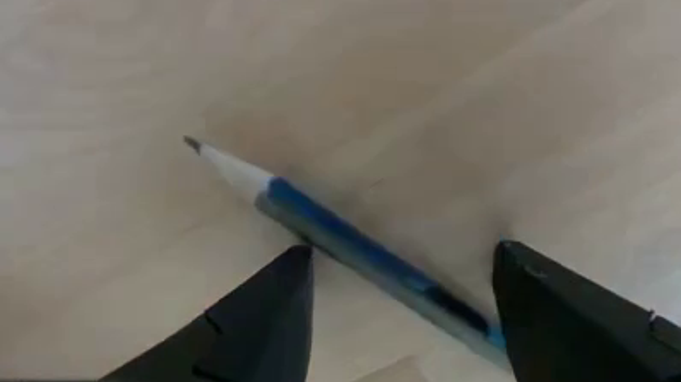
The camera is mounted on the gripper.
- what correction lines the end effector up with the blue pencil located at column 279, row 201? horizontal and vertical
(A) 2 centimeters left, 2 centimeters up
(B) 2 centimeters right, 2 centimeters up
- A
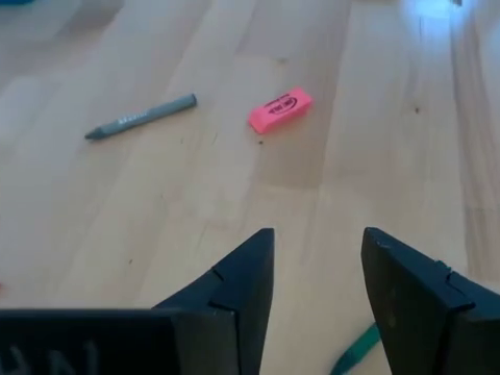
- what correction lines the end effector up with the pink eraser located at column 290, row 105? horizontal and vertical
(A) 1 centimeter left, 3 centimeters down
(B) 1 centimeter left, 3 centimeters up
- B
